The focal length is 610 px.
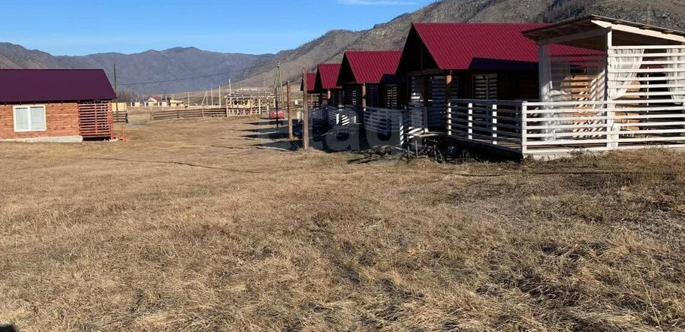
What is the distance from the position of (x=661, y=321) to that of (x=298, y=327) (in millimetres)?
2767

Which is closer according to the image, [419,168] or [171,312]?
[171,312]

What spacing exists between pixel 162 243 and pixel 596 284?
529cm

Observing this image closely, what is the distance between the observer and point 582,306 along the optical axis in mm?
4951

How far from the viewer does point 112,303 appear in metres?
5.76

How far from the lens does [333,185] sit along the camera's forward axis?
1275 centimetres

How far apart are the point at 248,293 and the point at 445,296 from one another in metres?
1.89

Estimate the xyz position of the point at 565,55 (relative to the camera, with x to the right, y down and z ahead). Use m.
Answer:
(6.22, -3.06, 16.88)

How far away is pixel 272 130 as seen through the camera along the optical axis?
39911 millimetres

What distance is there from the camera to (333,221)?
8.94m

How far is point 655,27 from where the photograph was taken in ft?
47.0

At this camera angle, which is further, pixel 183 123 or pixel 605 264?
pixel 183 123

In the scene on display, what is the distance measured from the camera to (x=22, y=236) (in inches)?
347

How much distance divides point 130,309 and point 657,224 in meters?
6.07

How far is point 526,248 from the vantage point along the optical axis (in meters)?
6.79

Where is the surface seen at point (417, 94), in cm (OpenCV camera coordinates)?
(310, -295, 2493)

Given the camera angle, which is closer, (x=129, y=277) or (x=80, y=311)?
(x=80, y=311)

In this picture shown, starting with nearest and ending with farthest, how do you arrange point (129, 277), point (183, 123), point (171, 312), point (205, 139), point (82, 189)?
point (171, 312) → point (129, 277) → point (82, 189) → point (205, 139) → point (183, 123)

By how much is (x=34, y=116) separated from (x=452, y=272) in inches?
1208

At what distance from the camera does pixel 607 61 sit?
1387cm

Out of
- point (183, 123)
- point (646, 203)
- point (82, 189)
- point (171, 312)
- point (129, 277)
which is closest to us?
point (171, 312)

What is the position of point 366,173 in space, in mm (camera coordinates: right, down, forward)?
(566, 188, 14519)

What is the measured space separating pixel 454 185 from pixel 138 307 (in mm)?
7387
